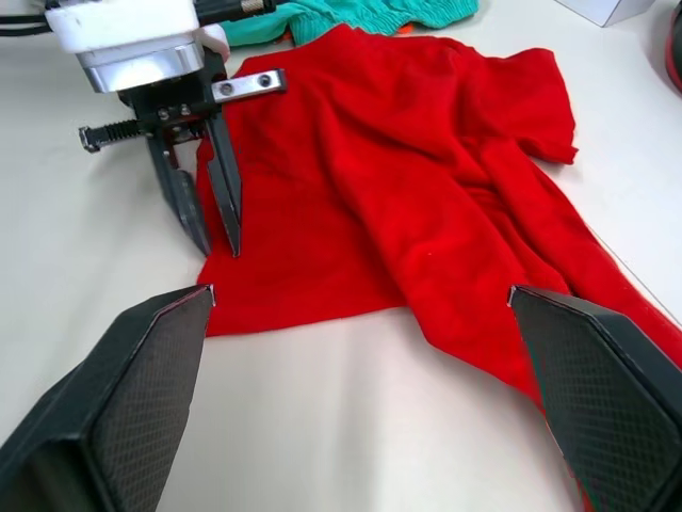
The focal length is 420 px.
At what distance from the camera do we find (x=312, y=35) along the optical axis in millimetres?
341

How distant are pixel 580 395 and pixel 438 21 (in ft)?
1.361

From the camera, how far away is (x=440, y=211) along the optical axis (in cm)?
24.5

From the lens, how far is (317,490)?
0.174 meters

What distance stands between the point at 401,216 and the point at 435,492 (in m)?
0.141

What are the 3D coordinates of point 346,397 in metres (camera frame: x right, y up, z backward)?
(0.003, -0.069, -0.198)

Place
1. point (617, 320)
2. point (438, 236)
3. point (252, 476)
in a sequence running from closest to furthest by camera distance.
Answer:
point (617, 320)
point (252, 476)
point (438, 236)

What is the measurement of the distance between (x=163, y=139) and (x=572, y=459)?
8.48 inches

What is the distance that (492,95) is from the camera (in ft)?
1.068

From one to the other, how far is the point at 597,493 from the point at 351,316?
6.11 inches

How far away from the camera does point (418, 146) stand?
0.275m

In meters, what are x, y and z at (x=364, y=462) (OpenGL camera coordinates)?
(0.011, -0.093, -0.182)

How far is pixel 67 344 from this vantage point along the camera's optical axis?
204 millimetres

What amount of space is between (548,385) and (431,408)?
0.122 m

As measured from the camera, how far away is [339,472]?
179 millimetres

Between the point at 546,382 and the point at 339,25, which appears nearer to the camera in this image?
the point at 546,382

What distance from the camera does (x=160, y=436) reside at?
0.231ft

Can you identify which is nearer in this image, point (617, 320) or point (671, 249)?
point (617, 320)

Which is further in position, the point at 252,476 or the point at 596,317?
the point at 252,476

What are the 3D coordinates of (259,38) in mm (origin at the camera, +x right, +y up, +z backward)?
(-67, 177, -343)

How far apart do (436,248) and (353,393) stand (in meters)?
0.090

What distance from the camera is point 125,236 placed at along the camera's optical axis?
0.786 feet

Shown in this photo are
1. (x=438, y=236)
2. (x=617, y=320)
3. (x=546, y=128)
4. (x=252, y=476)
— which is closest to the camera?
(x=617, y=320)
